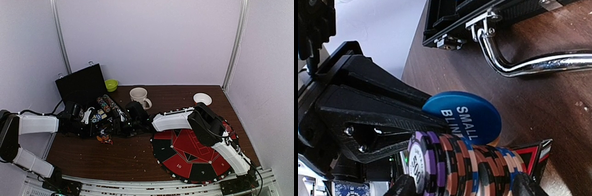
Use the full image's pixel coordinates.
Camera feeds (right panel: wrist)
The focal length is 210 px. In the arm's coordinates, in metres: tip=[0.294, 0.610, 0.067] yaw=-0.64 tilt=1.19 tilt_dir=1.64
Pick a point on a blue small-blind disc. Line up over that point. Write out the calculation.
Blue small-blind disc: at (461, 113)
Where the gripper would land: (464, 184)
Gap right in the picture ≈ -0.005 m
Gap up in the picture ≈ 0.039 m
Picture right, in the arm's axes = (cos(yaw), sin(yaw)) = (cos(-0.64), sin(-0.64)) = (0.802, -0.597)
Picture up, in the arm's axes = (-sin(yaw), cos(yaw)) = (0.597, 0.802)
Move = gap right × picture right + gap up × picture up = -0.005 × (0.802, -0.597) + 0.039 × (0.597, 0.802) = (0.019, 0.034) m
Target = tip + move = (0.294, 0.610) + (0.019, 0.034) = (0.313, 0.644) m
Distance to move = √(0.019² + 0.034²) = 0.039 m
Lined up already (within 0.02 m)? 0.039 ≥ 0.02, so no
